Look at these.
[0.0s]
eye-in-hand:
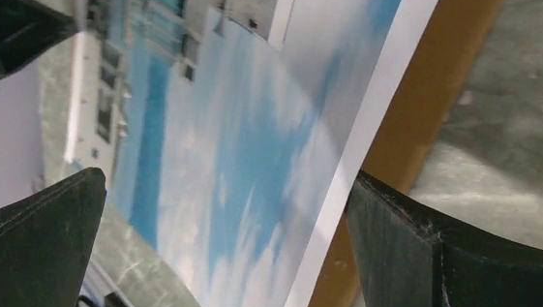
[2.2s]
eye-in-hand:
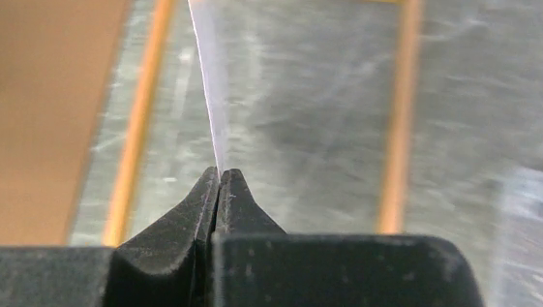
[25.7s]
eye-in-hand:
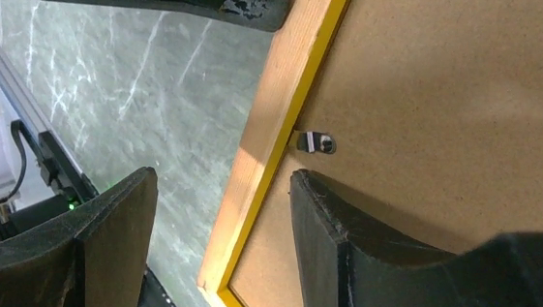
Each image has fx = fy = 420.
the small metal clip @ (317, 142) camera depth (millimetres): 143
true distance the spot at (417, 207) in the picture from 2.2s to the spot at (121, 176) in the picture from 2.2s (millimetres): 357
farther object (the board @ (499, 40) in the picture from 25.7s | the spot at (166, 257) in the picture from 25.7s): spot at (166, 257) in the picture from 25.7s
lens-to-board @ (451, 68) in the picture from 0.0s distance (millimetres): 158
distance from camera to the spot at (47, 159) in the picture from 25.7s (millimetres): 408
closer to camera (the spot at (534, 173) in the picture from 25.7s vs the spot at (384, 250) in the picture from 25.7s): spot at (384, 250) in the picture from 25.7s
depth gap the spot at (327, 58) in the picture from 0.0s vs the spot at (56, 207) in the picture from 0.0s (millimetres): 78
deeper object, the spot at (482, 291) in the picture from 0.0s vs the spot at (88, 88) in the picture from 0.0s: spot at (88, 88) in the picture from 0.0s
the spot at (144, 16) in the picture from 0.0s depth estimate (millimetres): 272
